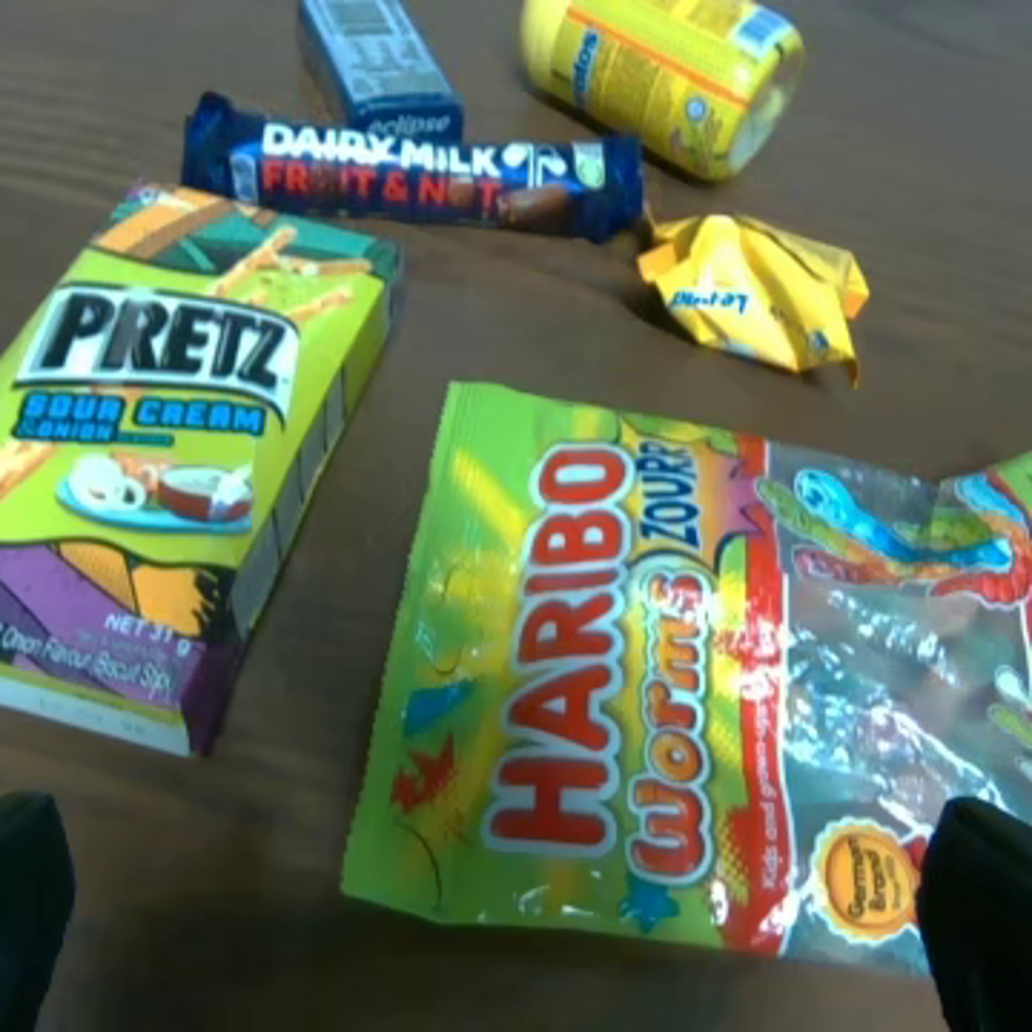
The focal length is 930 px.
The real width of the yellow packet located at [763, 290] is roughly 4.0 centimeters.
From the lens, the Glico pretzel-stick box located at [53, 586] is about 18.5 centimeters away.
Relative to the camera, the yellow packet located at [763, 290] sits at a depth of 27.7 centimeters.
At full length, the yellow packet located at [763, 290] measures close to 6.4 centimeters.
